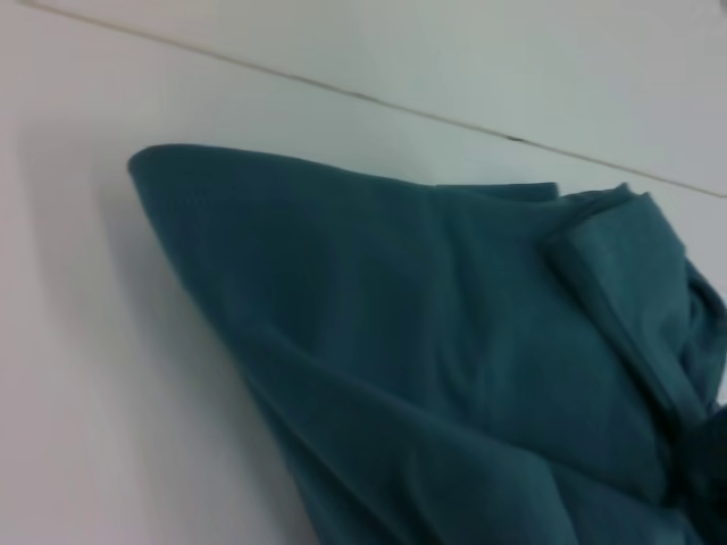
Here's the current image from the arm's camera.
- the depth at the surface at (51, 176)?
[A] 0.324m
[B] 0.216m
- [B] 0.216m
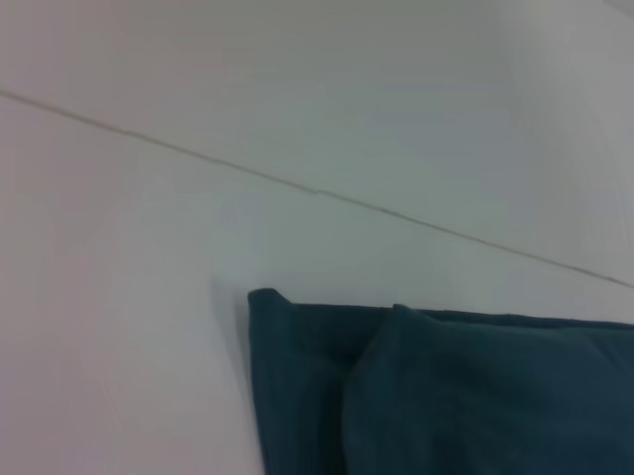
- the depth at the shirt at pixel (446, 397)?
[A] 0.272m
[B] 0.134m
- [A] 0.272m
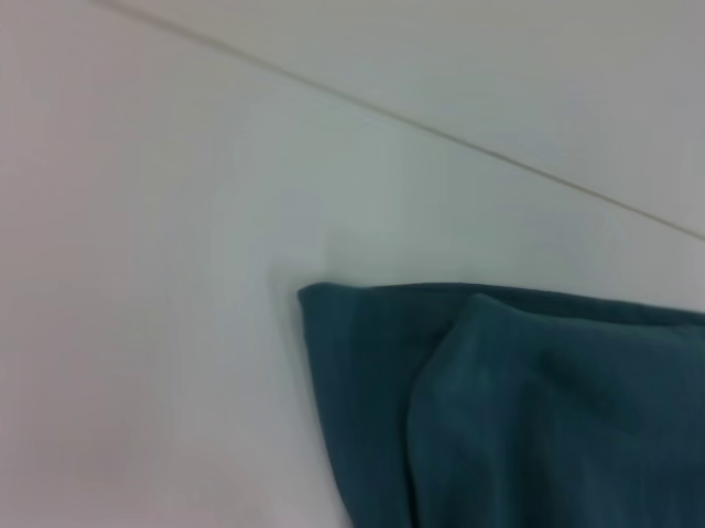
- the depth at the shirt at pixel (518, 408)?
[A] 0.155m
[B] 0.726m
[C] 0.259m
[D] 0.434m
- [C] 0.259m
